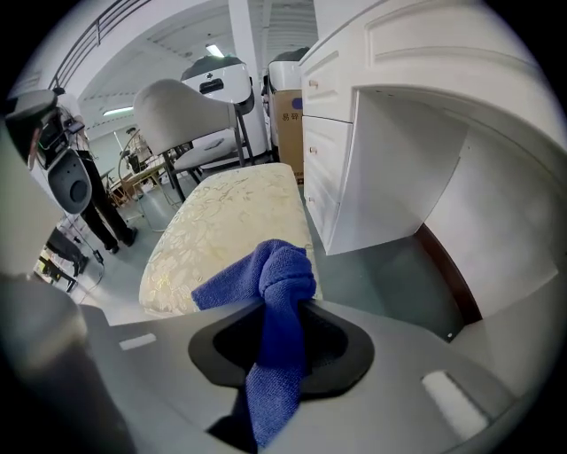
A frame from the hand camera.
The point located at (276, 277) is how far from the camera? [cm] about 9.9 cm
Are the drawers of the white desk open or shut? The drawers of the white desk are shut.
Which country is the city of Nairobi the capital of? Nairobi is the capital of Kenya.
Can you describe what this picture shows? A wide-angle view from a gripper holding a blue cloth, with a cream patterned seat, a white desk with drawers, a grey chair and other equipment in a large indoor room.
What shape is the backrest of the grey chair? Wide and curved, with rounded corners
